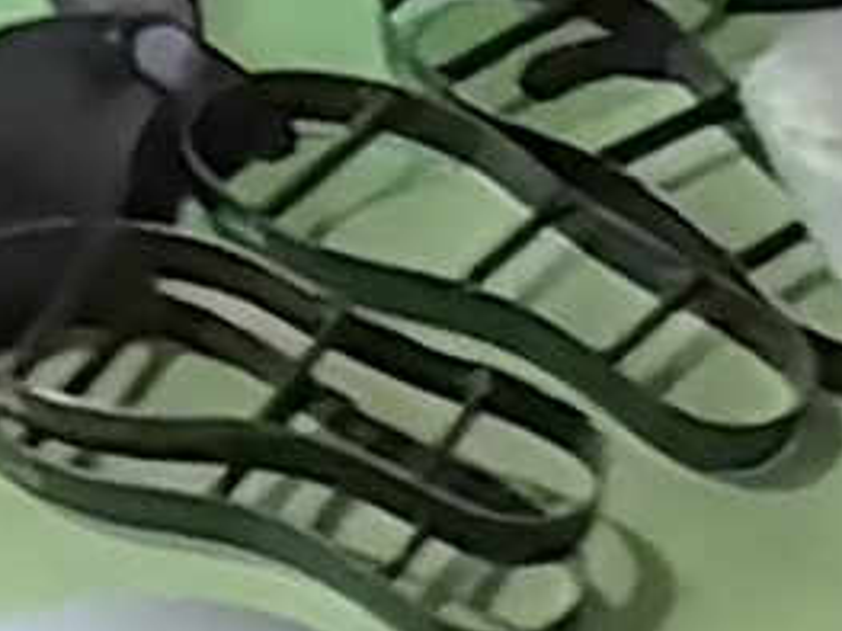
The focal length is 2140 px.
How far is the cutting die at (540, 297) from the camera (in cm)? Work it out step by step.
Edges: (198, 106), (814, 409)
Physical size: about 29.5 cm
Size in pixels = sqrt((814 - 198)^2 + (409 - 106)^2) = 686 px
Depth = focal length * physical size / size in pixels = 2140 * 29.5 / 686 = 92.0 cm
